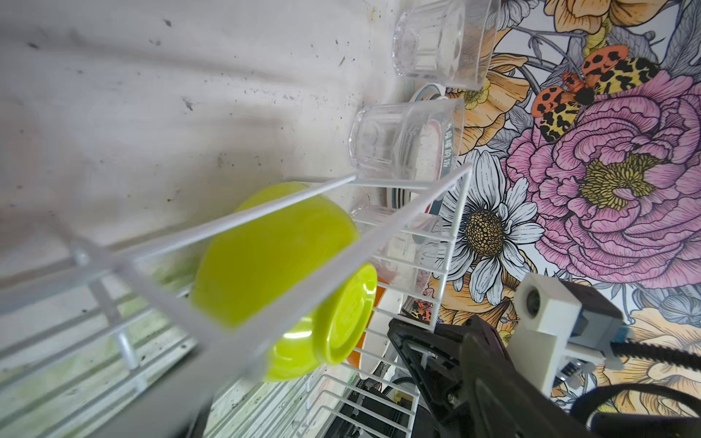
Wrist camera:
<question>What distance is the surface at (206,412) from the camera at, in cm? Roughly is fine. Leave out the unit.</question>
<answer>9</answer>
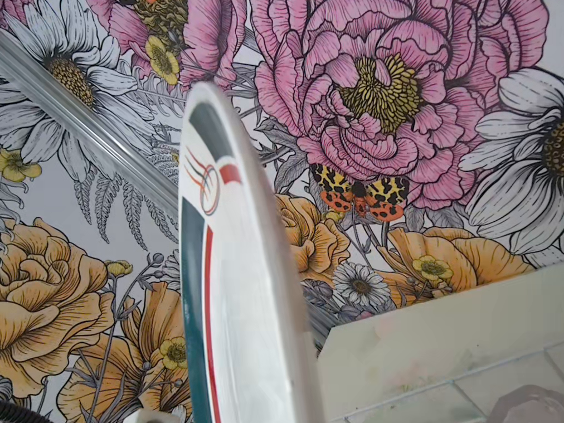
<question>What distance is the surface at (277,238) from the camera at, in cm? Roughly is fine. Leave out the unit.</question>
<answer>8</answer>
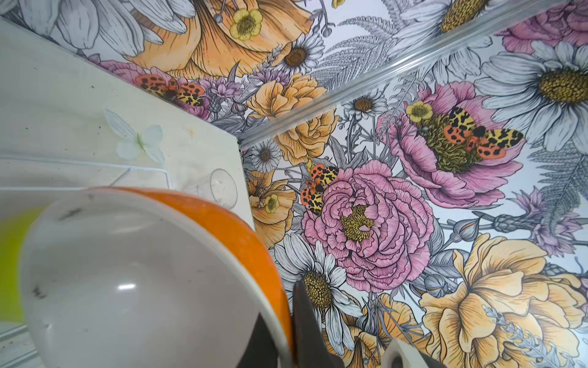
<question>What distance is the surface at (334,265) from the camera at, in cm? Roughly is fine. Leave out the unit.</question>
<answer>62</answer>
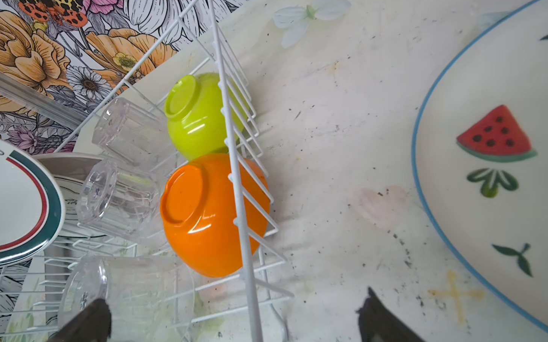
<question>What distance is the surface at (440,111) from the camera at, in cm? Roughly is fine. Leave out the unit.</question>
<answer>20</answer>
